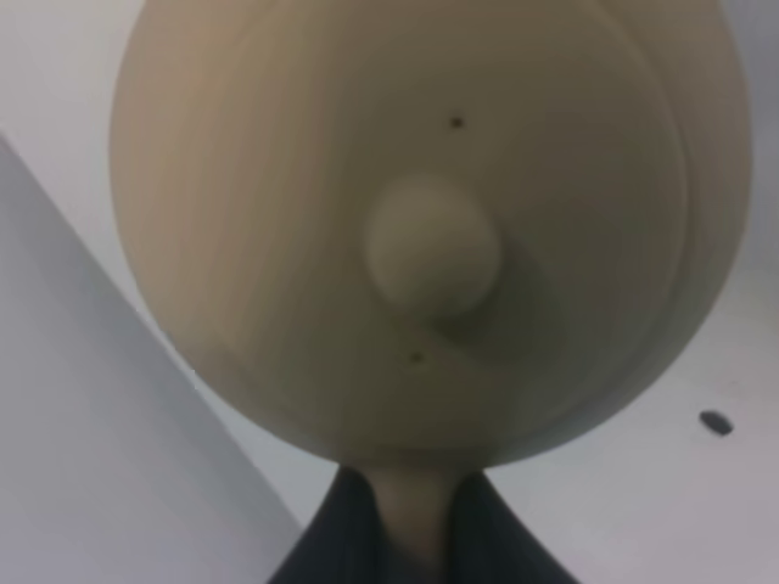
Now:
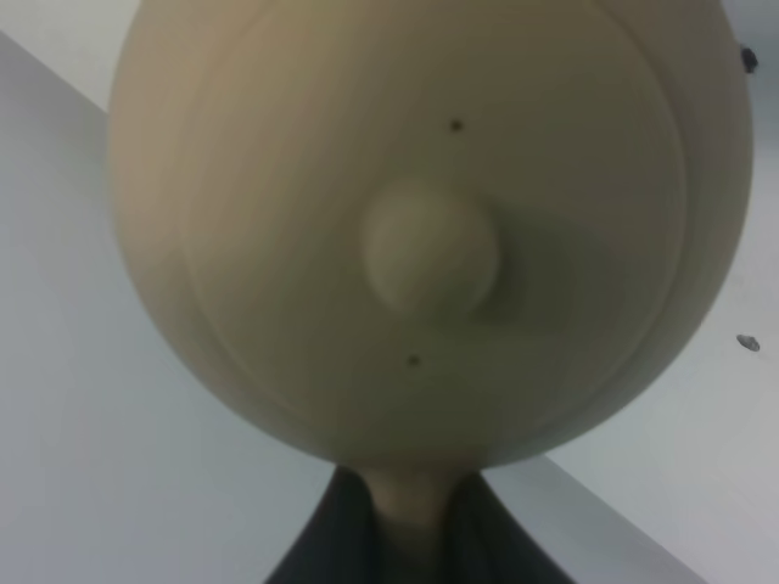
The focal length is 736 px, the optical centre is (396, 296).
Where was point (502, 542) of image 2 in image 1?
on the gripper
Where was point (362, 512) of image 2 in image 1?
on the gripper
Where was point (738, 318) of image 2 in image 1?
hidden
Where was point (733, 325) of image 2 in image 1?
hidden
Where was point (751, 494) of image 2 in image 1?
hidden
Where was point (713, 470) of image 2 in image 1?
hidden
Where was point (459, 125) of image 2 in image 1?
moved
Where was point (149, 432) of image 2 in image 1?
out of view
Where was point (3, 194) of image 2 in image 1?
out of view
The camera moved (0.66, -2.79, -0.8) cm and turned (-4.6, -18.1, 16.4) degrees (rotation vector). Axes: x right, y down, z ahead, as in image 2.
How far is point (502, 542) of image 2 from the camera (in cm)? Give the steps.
Same point in image 1: it moves with the camera, so can't triangulate
Estimated depth: about 9.2 cm
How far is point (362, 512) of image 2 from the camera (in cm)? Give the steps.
Same point in image 1: it moves with the camera, so can't triangulate
Estimated depth: about 10.1 cm
